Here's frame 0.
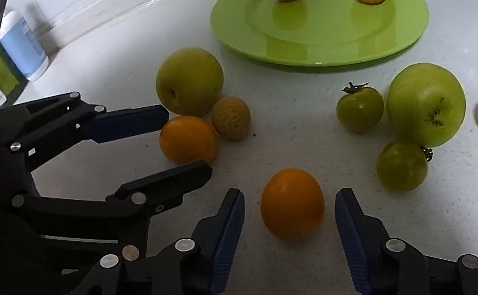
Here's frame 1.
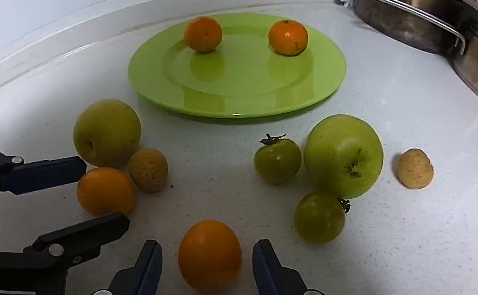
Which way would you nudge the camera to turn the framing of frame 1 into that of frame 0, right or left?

left

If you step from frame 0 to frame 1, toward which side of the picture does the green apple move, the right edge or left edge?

left edge

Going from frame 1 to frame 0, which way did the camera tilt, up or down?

down

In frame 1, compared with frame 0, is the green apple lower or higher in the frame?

lower

